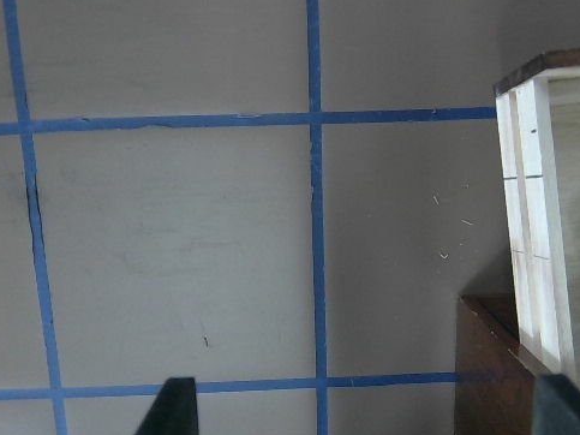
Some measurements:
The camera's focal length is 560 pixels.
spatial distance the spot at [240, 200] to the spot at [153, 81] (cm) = 11.9
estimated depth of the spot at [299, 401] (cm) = 51.7
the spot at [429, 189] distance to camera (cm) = 47.4
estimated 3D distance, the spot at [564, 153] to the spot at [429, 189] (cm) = 13.4
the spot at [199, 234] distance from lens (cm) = 48.7
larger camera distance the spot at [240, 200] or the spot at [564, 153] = spot at [240, 200]
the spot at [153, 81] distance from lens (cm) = 46.2
